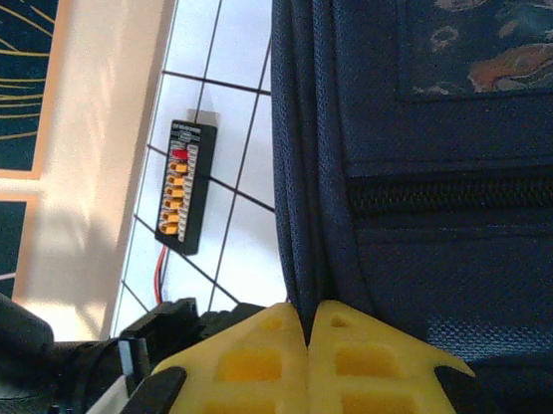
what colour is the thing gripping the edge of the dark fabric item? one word yellow
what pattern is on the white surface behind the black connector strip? it has a grid of dark lines.
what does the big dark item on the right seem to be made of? it looks like it's made of woven fabric.
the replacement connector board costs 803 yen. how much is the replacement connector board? 803 yen
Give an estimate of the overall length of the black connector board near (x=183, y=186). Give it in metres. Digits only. 0.141
